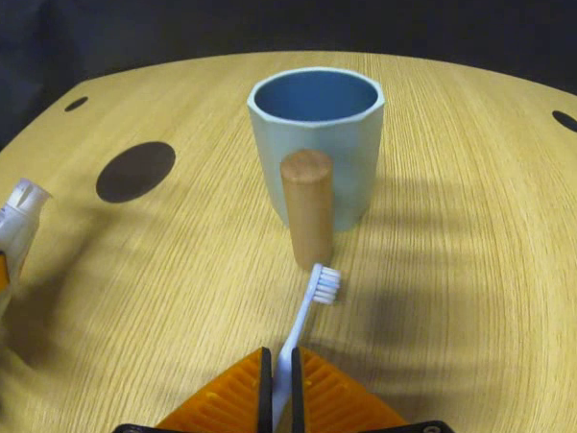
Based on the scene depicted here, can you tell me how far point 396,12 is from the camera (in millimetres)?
366

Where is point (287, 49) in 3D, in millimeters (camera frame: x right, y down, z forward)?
(2, -357, 501)

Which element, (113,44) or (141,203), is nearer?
(141,203)

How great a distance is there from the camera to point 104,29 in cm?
44.4

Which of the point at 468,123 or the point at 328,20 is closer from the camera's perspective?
the point at 468,123

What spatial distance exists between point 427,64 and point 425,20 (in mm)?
90

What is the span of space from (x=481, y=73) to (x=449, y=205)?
0.378 m

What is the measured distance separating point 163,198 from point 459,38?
1.705ft

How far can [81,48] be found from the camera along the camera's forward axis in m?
0.472

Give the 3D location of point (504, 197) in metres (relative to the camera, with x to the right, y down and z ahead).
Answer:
(0.189, -0.020, 0.220)

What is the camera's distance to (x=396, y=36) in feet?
1.360

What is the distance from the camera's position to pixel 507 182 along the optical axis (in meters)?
0.230

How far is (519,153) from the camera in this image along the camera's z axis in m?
0.255

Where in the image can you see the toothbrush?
(303,317)

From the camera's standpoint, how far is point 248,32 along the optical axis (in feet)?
1.562

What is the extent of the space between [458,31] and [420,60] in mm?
98

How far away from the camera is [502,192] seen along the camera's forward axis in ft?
0.732
